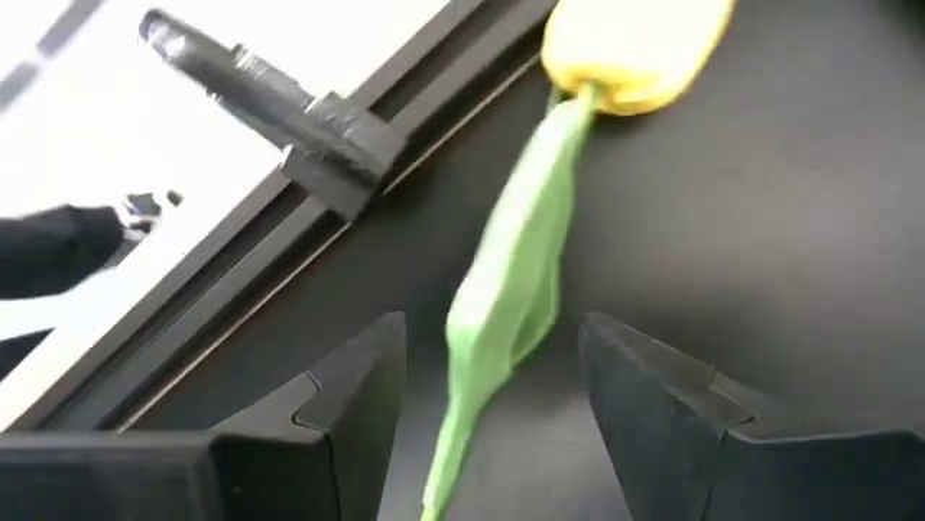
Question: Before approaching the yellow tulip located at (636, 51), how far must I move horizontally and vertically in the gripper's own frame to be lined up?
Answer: right by 0.029 metres, then up by 0.062 metres

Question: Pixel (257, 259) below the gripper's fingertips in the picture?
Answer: no

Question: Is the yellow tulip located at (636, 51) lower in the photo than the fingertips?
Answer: no

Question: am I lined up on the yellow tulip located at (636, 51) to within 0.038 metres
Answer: no

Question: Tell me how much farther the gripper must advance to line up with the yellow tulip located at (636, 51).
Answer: about 0.020 metres

